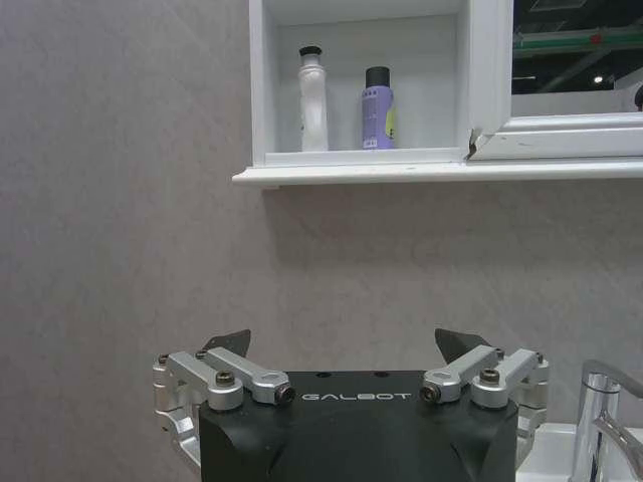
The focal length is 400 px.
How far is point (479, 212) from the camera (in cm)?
59.3
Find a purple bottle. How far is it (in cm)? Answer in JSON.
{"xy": [378, 114], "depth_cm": 54.9}
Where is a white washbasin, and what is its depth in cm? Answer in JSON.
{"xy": [548, 464], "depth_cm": 58.1}
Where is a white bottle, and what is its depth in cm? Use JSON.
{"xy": [311, 72], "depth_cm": 53.9}
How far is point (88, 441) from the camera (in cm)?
72.8
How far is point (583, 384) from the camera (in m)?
0.521
